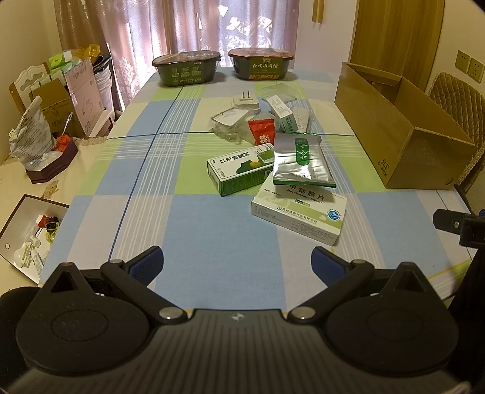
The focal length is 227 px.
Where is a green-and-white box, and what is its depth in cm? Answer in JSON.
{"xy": [239, 170], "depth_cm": 32.4}
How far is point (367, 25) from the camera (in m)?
0.58
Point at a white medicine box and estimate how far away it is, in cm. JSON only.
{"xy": [298, 214], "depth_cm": 27.7}
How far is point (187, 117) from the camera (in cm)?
48.9
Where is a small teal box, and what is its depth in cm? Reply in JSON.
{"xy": [284, 114], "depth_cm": 39.6}
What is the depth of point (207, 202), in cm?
32.5
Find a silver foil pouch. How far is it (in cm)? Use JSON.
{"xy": [300, 161], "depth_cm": 28.7}
